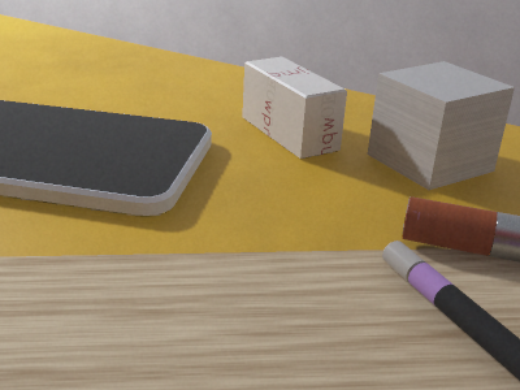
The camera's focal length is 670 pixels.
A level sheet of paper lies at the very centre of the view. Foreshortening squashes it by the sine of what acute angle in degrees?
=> 29
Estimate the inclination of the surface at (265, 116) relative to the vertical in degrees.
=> 0
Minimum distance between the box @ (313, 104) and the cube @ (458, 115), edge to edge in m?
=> 0.011
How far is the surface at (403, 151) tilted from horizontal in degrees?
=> 90
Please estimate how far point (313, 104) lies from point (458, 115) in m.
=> 0.055
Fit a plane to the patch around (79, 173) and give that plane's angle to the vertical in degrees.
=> 90
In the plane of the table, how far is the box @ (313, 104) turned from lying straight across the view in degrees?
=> 60
